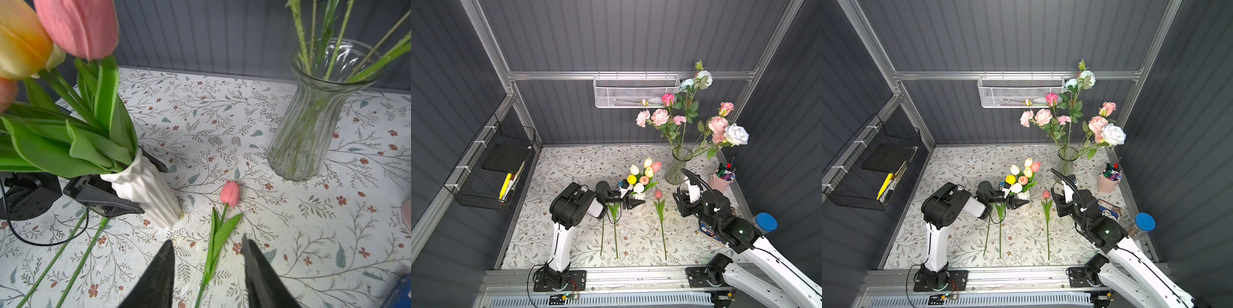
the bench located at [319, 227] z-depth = 29.3cm
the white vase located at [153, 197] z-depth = 26.1cm
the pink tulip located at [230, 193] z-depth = 31.8cm
